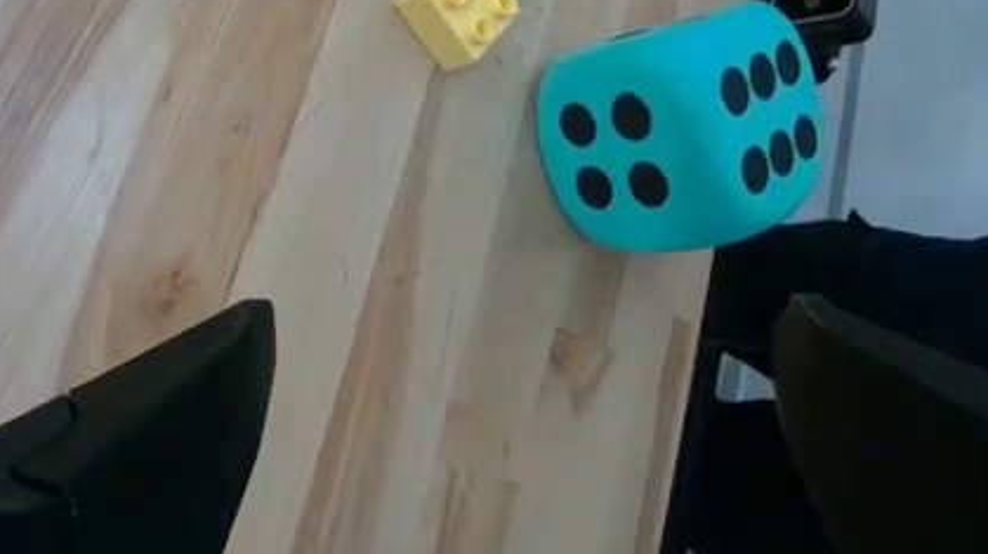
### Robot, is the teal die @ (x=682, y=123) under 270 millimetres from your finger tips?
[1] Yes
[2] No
[1]

